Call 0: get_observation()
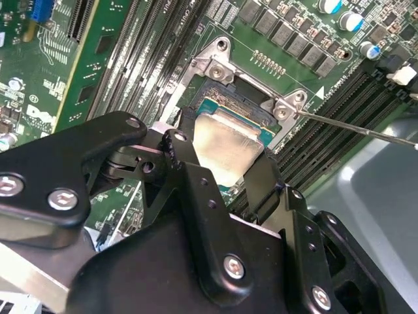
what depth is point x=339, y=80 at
0.150 meters, roughly.
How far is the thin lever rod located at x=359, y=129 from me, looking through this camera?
Roughly 0.114 meters from the viewpoint.
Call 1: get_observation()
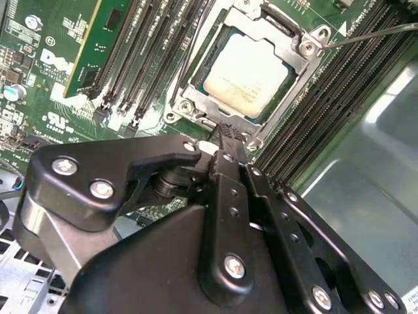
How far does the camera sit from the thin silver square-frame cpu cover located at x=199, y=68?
Depth: 0.159 meters.
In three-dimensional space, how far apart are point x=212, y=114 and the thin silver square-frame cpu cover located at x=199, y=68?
I'd say 0.030 meters.
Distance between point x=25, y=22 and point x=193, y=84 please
About 0.100 meters apart.
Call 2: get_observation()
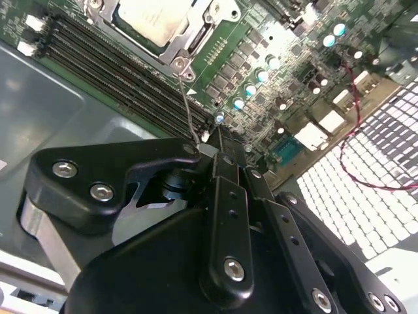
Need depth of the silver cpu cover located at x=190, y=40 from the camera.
The camera is 0.189 meters from the silver cpu cover located at x=190, y=40.
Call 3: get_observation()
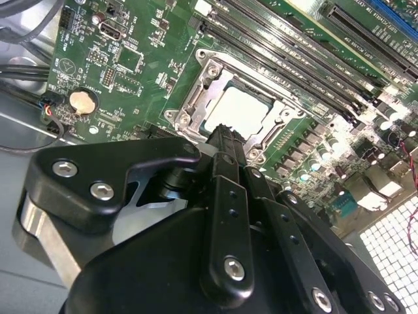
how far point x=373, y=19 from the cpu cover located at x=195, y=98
Roughly 0.134 meters in a straight line.
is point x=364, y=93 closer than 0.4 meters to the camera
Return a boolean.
True
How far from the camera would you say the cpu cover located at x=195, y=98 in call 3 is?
The cpu cover located at x=195, y=98 in call 3 sits about 0.202 meters away.
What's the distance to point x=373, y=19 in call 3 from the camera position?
That's 0.174 meters.
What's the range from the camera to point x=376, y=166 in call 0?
Looks like 0.166 meters.
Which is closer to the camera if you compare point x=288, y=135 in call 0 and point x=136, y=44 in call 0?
Looks like point x=136, y=44 in call 0.
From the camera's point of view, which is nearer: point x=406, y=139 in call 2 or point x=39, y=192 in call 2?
Point x=39, y=192 in call 2, by the look of it.
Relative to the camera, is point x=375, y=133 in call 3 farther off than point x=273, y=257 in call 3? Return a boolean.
True
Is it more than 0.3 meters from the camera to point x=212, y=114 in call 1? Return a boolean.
False
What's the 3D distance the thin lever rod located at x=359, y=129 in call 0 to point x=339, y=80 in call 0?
That's roughly 0.049 meters.
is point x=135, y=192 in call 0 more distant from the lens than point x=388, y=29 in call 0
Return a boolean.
True
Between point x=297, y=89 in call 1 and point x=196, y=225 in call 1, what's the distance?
roughly 0.129 meters
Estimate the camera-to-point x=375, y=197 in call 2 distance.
That's 0.151 meters.
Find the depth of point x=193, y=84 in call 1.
The depth is 0.162 meters.
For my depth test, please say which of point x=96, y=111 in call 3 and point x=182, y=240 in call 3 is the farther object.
Looks like point x=96, y=111 in call 3.
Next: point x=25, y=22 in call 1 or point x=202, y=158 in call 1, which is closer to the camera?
Point x=202, y=158 in call 1, by the look of it.
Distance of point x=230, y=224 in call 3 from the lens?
The camera is 0.077 meters from point x=230, y=224 in call 3.
